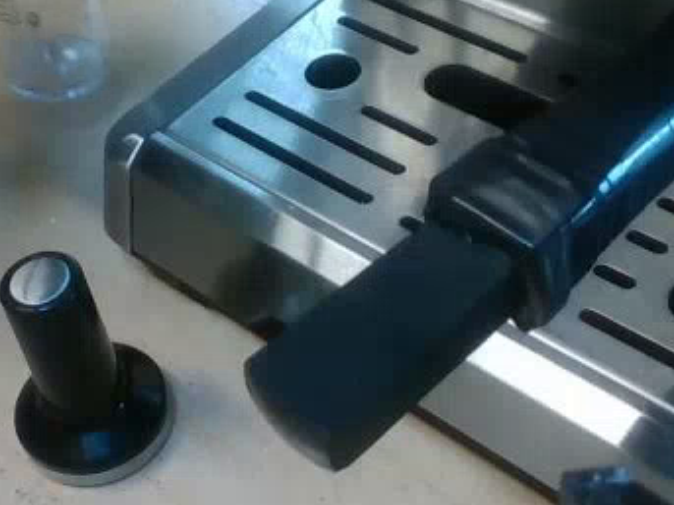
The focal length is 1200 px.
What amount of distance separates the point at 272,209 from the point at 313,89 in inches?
2.20

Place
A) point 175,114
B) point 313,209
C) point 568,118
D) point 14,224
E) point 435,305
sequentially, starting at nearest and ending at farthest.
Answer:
point 435,305 < point 568,118 < point 313,209 < point 175,114 < point 14,224

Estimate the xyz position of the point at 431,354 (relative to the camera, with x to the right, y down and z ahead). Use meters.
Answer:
(0.015, 0.017, 0.194)

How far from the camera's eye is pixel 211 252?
1.265ft

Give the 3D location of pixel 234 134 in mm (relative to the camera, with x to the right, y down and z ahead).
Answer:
(-33, -38, 391)

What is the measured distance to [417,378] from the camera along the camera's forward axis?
0.19 m

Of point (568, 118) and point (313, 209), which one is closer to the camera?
point (568, 118)

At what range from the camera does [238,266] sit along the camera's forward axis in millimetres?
379

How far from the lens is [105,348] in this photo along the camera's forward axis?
1.171 feet

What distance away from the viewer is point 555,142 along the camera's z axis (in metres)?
0.22

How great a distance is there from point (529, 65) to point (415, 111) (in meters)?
0.04

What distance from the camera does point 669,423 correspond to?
11.85 inches

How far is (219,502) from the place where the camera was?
0.36 meters

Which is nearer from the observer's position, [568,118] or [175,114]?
[568,118]

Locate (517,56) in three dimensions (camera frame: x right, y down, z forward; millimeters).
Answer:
(59, -64, 404)

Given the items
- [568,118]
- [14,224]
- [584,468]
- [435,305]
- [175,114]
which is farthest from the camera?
[14,224]

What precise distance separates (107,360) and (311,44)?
0.13 meters

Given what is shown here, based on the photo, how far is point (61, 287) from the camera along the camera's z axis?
1.084 feet

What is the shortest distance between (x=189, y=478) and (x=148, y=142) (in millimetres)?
110

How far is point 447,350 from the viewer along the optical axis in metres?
0.20

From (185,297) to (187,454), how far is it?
6.6 cm

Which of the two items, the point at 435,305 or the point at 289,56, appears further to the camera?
the point at 289,56

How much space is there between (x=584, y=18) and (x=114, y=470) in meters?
0.21
